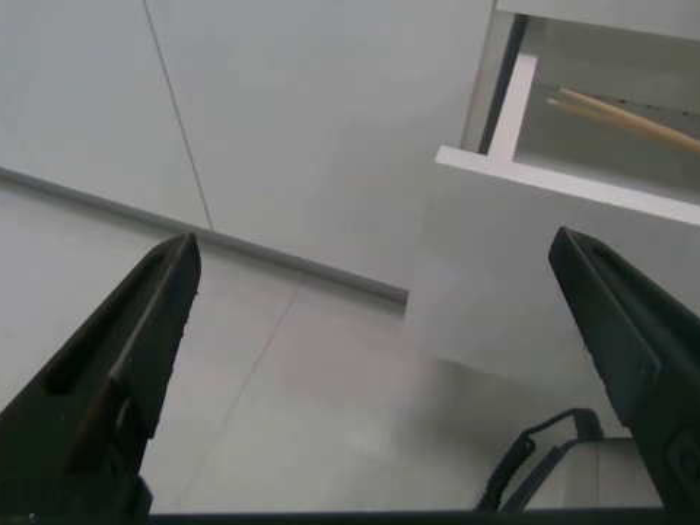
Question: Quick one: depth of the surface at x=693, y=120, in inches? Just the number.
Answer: 23.7

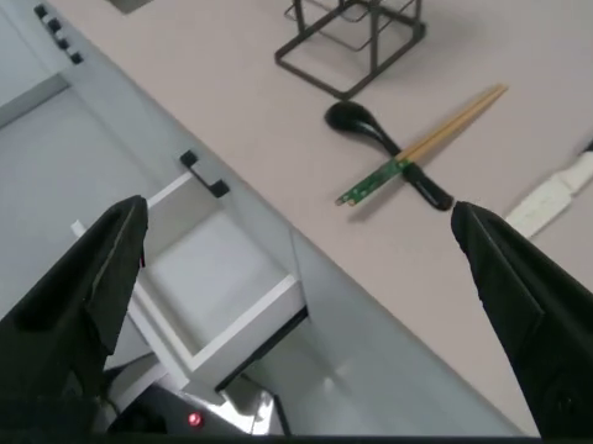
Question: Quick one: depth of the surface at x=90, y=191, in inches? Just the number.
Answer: 54.3

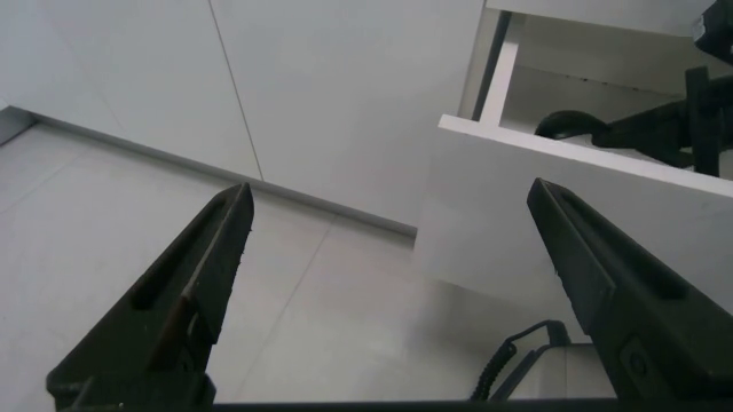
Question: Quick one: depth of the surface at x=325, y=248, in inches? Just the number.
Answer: 31.3

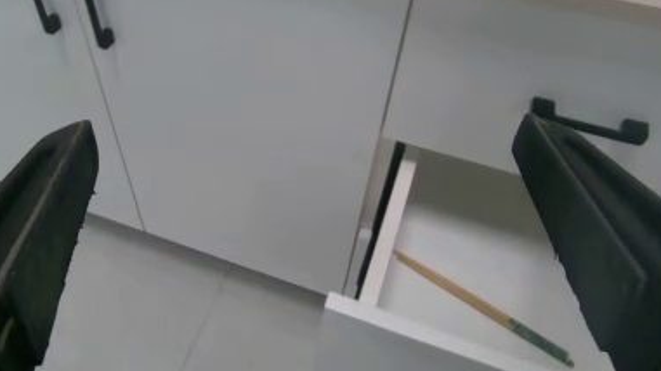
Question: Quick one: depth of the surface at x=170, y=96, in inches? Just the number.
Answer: 27.3

